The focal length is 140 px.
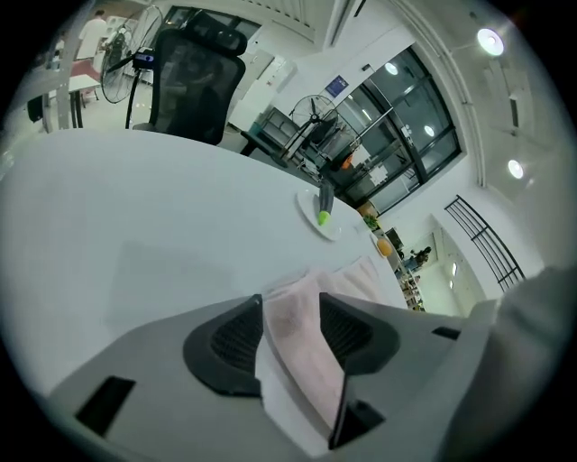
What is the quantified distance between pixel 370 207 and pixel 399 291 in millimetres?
3590

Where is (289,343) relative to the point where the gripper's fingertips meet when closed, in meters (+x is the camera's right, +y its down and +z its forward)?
(-0.006, 0.066, 0.009)

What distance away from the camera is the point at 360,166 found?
312.6cm

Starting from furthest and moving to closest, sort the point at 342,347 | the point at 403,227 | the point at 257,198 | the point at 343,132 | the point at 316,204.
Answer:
1. the point at 403,227
2. the point at 343,132
3. the point at 316,204
4. the point at 257,198
5. the point at 342,347

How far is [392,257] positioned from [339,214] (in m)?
0.65

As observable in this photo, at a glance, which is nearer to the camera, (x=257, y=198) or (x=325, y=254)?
(x=257, y=198)

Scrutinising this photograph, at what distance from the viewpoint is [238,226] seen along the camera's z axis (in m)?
0.16

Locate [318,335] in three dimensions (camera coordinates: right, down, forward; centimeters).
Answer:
(3.9, 13.4, 14.6)

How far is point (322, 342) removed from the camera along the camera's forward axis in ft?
0.47

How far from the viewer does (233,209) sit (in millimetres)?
173

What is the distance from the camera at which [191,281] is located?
98 mm

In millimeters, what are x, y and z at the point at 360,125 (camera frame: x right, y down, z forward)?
(1661, -2407, 2465)

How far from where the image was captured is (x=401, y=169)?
2976 millimetres

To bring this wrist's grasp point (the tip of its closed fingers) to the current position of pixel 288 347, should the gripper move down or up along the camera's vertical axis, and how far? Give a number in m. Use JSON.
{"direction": "down", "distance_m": 0.069}

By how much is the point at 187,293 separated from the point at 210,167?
7.16 inches

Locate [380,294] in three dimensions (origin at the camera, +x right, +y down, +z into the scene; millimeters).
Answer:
(267, 188, 330)

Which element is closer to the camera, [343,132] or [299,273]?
[299,273]

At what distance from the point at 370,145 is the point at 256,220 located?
12.754 ft

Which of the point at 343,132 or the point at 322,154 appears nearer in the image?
the point at 343,132

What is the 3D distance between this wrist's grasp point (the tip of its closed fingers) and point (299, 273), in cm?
7.8

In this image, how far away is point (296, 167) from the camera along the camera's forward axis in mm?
2871

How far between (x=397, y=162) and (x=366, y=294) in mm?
4303

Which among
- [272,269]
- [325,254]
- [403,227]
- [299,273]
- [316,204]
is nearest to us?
[272,269]

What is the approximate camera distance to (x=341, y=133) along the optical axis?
240.1 cm

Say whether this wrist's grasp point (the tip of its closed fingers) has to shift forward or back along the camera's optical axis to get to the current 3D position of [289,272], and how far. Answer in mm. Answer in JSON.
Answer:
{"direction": "forward", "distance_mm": 66}

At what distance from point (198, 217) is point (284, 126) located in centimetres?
314.0

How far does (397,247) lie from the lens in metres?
3.43
